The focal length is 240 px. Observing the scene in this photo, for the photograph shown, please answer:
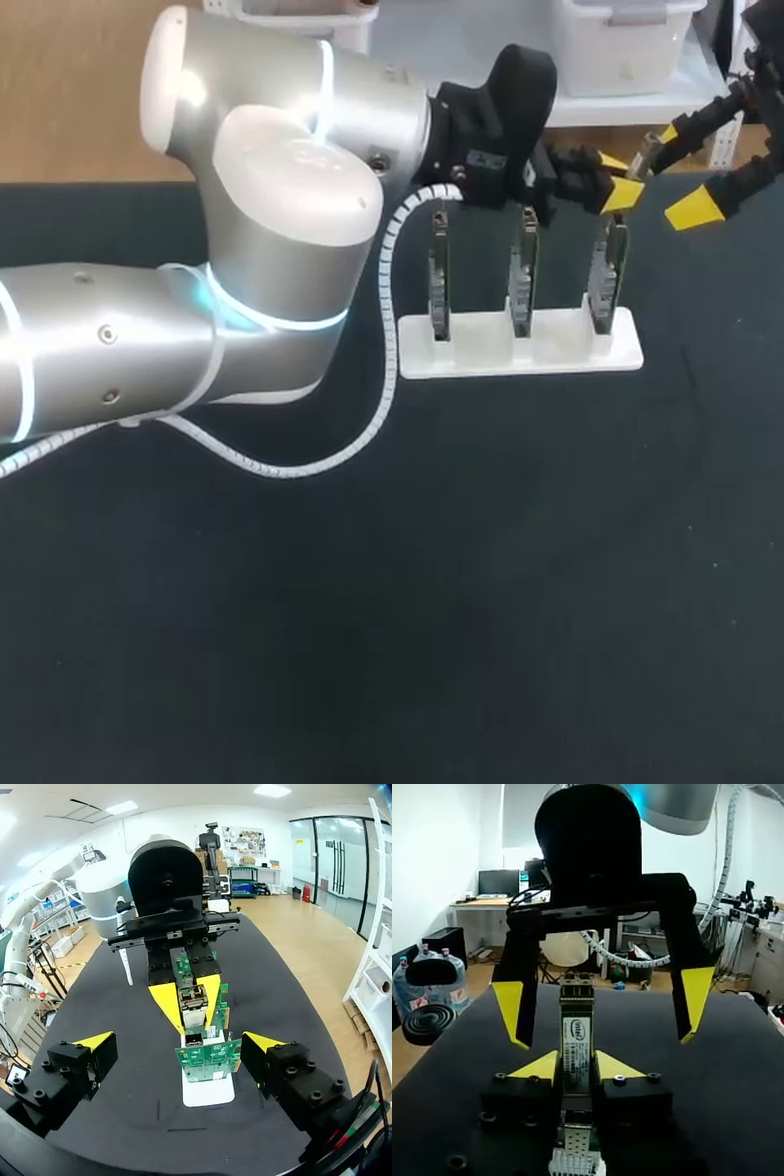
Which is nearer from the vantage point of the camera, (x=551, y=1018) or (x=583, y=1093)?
(x=583, y=1093)

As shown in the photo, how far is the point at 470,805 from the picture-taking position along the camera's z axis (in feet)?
7.242

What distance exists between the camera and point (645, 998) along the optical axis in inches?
21.71

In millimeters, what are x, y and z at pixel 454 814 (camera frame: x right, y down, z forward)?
(-1536, -1885, 2003)

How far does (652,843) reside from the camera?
95.63 inches

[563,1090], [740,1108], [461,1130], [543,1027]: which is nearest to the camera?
[563,1090]

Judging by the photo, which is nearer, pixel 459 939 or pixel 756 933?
pixel 756 933

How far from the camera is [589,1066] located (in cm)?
11.0

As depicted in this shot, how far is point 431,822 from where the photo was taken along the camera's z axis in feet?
5.689

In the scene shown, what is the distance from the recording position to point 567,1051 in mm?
110

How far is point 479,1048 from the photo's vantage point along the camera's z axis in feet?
1.213

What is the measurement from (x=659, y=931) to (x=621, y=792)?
262.7 centimetres

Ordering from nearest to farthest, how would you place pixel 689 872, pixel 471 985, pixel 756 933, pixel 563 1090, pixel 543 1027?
pixel 563 1090 < pixel 543 1027 < pixel 756 933 < pixel 471 985 < pixel 689 872

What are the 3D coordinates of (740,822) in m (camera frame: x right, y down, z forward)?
(1.901, -1.845, 2.057)

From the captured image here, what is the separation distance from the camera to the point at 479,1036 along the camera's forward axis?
0.398 m

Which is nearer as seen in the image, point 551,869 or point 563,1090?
point 563,1090

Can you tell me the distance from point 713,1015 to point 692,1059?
0.163 meters

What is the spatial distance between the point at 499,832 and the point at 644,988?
263.7cm

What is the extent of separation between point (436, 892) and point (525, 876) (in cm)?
111.9

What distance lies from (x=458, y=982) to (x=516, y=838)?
2075 millimetres

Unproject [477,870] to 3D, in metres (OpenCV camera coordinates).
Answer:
(-1.471, -1.445, 2.753)

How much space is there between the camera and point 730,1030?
42.9 cm

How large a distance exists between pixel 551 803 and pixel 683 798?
0.604 feet
